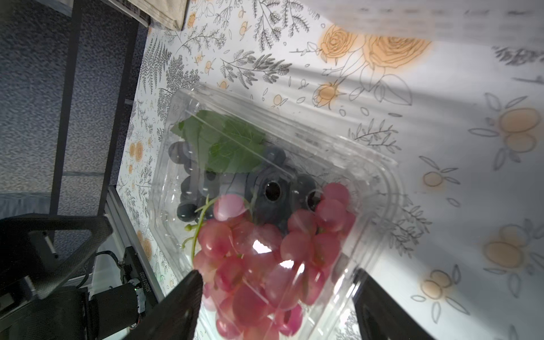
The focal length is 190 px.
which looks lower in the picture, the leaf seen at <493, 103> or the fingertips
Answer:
the fingertips
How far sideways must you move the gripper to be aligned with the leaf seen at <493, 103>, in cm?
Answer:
11.1cm right
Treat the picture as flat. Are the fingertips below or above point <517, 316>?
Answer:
above
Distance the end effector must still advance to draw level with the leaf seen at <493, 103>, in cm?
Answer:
4.0cm
